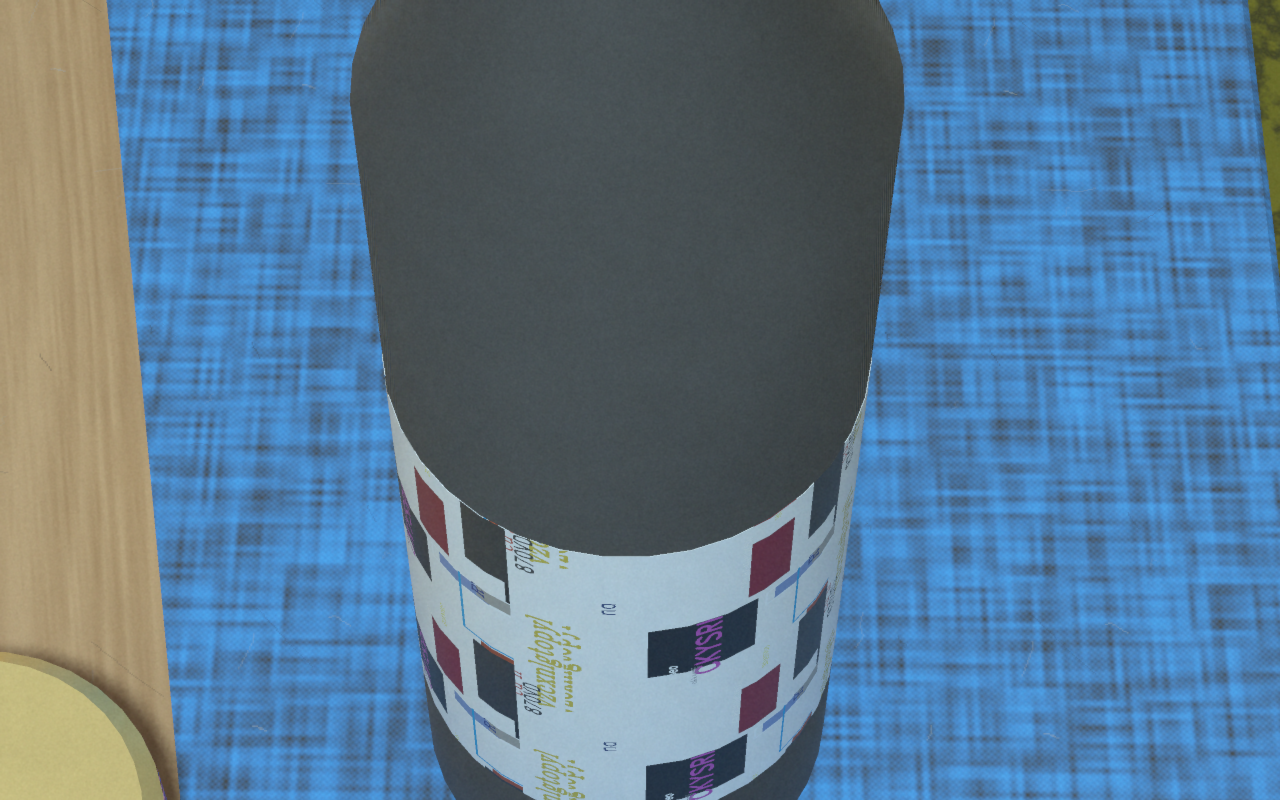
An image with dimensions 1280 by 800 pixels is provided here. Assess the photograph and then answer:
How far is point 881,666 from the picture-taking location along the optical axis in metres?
0.699

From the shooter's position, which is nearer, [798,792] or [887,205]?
[887,205]

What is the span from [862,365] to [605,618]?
0.068 metres

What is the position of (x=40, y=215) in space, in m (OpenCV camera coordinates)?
(-0.146, -0.045, 0.760)

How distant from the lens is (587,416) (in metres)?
0.498

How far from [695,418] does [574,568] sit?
0.182ft

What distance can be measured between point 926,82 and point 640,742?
24.0cm

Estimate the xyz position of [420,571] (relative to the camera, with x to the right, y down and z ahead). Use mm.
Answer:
(-42, 33, 596)

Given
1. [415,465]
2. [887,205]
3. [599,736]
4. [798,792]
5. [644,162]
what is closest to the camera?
[644,162]

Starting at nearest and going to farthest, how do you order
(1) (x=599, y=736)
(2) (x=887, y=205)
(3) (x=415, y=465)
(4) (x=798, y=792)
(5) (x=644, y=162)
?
(5) (x=644, y=162)
(2) (x=887, y=205)
(3) (x=415, y=465)
(1) (x=599, y=736)
(4) (x=798, y=792)

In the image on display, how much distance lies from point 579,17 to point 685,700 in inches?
7.25

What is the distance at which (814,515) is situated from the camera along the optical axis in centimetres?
55.8

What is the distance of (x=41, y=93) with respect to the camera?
779mm

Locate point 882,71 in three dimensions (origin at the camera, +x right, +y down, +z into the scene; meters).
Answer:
(0.038, -0.051, 0.486)

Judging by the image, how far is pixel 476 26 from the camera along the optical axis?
458 mm

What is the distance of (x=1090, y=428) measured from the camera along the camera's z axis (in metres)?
0.731

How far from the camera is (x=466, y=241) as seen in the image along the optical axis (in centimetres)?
47.3

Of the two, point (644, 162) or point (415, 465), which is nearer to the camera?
point (644, 162)

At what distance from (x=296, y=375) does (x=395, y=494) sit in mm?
40

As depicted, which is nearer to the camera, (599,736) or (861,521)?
(599,736)

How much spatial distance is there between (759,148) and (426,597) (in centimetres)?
17.0

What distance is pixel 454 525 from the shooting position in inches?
21.84

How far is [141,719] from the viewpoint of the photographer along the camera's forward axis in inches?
27.24
